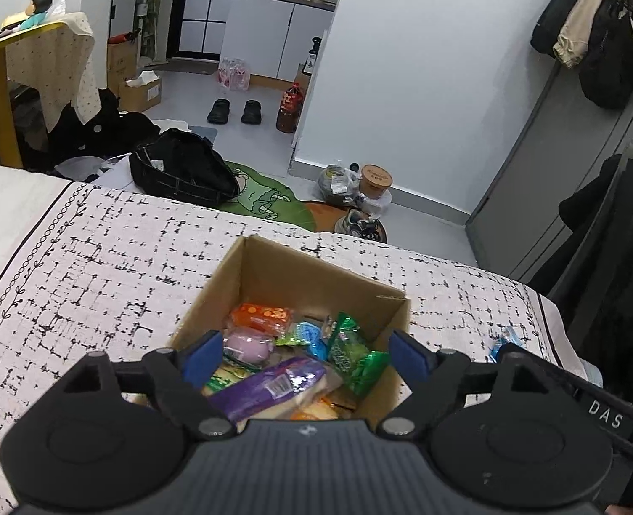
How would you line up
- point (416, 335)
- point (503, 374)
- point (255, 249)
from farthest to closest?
point (416, 335)
point (255, 249)
point (503, 374)

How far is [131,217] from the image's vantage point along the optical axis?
371mm

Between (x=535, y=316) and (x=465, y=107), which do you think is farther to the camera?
(x=465, y=107)

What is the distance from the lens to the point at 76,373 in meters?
0.068

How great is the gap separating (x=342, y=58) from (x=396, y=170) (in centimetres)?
55.5

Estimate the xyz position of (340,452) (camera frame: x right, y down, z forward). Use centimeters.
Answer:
(0.5, 3.8, 5.2)

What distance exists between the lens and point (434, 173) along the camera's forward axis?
133.4 cm

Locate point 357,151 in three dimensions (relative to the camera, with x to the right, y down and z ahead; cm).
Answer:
(17.9, -45.8, 130.5)

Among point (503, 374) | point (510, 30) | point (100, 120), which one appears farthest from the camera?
point (100, 120)

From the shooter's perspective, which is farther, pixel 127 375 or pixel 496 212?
pixel 496 212

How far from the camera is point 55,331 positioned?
240mm

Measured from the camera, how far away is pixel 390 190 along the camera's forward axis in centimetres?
139.9

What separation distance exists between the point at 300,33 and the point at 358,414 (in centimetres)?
240.2

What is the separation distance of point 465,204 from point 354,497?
160.5 centimetres

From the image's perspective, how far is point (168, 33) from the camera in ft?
6.997

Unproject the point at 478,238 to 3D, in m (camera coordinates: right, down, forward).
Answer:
(0.782, -0.091, 1.377)

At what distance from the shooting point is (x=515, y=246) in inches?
43.39

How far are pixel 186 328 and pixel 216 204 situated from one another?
908 mm

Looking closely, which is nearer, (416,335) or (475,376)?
(475,376)

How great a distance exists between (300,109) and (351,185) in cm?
64.1

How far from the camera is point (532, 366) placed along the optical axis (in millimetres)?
76

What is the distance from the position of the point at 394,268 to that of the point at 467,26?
108.9 centimetres

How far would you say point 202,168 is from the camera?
0.995 m
